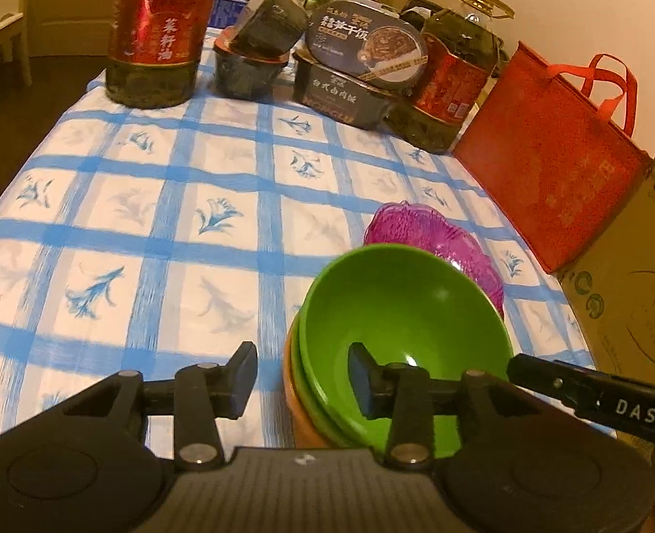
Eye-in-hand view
Query: How far does the camera sit from point column 102, row 430?
Result: 58 mm.
Query: Which is nearer to us in this shot, point column 90, row 297 or point column 66, row 13?
Result: Point column 90, row 297.
Query: Give me the direct distance from point column 90, row 297 to point column 406, row 449.
Result: 299 mm.
Query: How far is point column 316, row 145 from me, looking through this camera?
Result: 529 mm.
Query: In this picture, how far from the camera is point column 554, row 129?
Result: 495 mm.
Query: Give me the direct distance from point column 554, row 129 to point column 102, row 430.
Result: 672 mm.
Query: Depth reading at point column 375, row 225?
Result: 373 mm.
